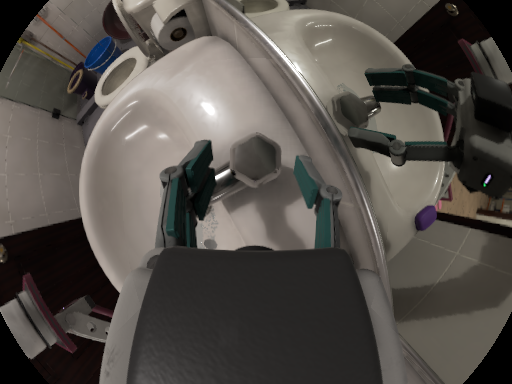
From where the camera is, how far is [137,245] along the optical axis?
32.0 centimetres

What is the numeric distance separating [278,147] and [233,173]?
0.163 ft

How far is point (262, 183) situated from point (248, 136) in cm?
4.7

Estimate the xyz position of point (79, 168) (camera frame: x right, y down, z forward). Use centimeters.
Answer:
(-150.8, -20.1, 88.0)

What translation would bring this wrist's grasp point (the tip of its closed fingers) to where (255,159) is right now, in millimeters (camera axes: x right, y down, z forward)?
(1, -14, 20)

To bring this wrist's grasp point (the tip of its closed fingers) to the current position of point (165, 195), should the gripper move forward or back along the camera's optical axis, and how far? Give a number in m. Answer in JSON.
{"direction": "back", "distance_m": 0.059}

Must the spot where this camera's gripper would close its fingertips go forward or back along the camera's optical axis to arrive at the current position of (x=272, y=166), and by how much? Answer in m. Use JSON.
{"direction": "forward", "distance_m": 0.022}

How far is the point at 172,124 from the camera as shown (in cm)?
29.5

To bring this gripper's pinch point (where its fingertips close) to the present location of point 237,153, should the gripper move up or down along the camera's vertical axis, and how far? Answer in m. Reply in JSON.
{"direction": "up", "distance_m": 0.020}

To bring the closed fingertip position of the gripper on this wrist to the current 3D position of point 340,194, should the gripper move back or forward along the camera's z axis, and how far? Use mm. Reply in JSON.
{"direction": "back", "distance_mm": 37}

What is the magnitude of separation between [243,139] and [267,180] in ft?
0.149

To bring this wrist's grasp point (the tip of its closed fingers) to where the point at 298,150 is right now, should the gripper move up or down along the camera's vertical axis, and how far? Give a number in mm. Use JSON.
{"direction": "up", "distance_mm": 44}

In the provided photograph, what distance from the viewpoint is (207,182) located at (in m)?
0.128

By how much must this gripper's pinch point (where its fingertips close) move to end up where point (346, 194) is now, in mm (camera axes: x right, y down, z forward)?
(108, 18, 49)

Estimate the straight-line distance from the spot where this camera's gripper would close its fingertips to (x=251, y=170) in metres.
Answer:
0.022

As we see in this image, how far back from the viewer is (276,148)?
15.5 cm

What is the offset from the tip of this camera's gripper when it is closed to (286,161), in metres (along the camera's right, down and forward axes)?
(0.044, -0.028, 0.102)

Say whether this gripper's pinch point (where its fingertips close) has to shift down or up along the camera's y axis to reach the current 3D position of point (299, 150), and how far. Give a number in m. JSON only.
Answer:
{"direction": "up", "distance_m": 0.044}

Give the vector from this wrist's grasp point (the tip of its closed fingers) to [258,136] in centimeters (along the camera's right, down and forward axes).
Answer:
(0.4, -3.7, 2.1)

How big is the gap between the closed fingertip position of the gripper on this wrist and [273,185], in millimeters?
107
